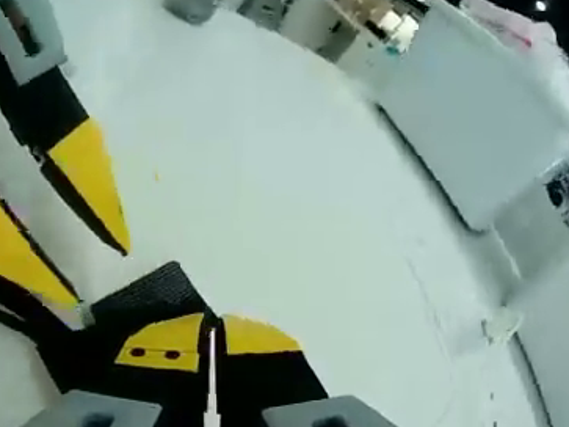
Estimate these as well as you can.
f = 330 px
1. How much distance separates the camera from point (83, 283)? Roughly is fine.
12 cm or so.
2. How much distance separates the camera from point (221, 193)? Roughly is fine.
21 cm or so.
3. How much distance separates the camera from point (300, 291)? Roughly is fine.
21 cm or so.
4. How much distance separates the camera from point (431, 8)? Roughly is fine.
54 cm or so.
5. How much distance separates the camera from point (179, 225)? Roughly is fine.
18 cm or so.
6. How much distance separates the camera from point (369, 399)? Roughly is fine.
18 cm or so.
